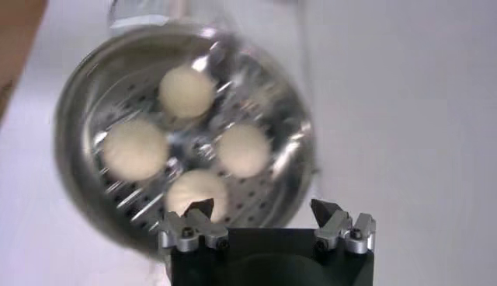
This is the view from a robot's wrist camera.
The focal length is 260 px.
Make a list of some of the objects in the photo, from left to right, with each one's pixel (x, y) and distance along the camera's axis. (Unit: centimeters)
1. white round bun: [134, 150], 28.8 cm
2. white round bun: [185, 92], 34.5 cm
3. white round bun: [193, 186], 29.7 cm
4. white round bun: [243, 150], 33.6 cm

